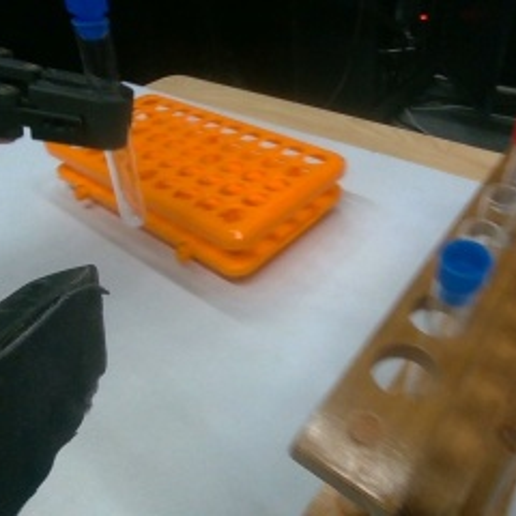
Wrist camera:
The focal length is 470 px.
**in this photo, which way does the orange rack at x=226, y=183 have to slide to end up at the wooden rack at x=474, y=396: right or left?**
right

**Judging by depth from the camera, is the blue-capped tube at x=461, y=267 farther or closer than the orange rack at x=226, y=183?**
closer

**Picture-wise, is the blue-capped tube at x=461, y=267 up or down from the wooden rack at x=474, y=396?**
up

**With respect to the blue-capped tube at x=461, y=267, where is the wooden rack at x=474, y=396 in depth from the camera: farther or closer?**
farther

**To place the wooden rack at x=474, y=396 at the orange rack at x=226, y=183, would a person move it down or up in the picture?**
up

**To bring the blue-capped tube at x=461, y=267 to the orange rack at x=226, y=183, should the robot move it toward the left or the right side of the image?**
left

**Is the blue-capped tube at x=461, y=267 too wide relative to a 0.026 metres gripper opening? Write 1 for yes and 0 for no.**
0

